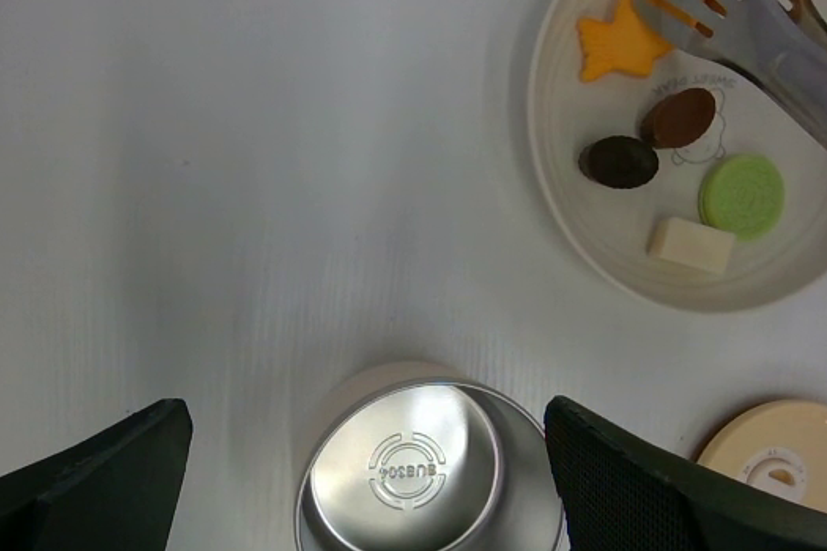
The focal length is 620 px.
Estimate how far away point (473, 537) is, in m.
0.305
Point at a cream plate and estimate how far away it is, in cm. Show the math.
Position in the image: (607, 222)
Opposite edges: (540, 33), (792, 291)
Span in the image = sqrt((792 - 540)**2 + (291 - 33)**2) = 361 px
Real span ~ 18.1 cm
Depth = focal length * real span / span in the image = 620 * 18.1 / 361 = 31.1 cm
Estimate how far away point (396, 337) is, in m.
0.306
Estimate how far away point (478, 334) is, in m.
0.311
